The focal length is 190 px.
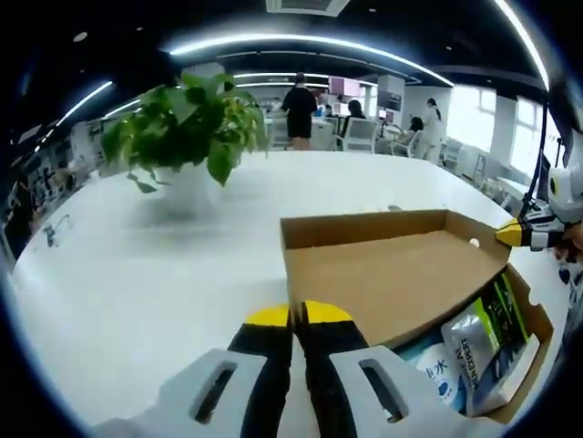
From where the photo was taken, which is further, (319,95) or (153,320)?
(319,95)

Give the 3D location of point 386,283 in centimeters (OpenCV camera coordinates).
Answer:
(8.3, 6.2, 16.1)

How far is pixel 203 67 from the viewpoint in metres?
3.558

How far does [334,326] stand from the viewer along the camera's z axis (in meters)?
0.080

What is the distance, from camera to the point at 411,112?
4752mm

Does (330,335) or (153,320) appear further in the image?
(153,320)

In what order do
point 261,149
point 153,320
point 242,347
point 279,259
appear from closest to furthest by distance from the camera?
1. point 242,347
2. point 153,320
3. point 279,259
4. point 261,149

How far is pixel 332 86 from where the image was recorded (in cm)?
264.0

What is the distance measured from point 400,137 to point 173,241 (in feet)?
11.568

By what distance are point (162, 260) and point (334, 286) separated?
0.285 m

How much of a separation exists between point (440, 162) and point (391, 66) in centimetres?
305.7

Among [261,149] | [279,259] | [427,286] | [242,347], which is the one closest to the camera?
[242,347]

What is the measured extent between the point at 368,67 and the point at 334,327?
644.1 centimetres

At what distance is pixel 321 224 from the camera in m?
0.222

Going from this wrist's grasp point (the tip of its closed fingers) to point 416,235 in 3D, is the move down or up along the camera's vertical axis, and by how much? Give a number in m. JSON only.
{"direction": "up", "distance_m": 0.024}

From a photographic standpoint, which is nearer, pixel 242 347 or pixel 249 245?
pixel 242 347

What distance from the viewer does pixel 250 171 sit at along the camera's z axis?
25.16 inches

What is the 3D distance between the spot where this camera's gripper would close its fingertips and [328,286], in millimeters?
52

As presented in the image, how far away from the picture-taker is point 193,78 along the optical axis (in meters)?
0.211

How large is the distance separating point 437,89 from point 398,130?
10.175 feet

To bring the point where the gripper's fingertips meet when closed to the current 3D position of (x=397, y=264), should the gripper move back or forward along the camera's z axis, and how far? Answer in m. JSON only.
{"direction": "forward", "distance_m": 0.064}

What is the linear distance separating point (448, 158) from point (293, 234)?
4928 mm

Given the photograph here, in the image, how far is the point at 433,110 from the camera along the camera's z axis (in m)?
2.448

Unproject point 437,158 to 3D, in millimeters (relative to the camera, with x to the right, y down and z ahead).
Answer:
(2881, -1229, 3099)

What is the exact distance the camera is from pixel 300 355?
159mm

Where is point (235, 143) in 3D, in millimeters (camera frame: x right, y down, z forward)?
(-120, -140, 333)

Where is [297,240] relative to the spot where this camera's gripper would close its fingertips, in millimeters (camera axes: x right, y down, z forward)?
(1, -24, 98)
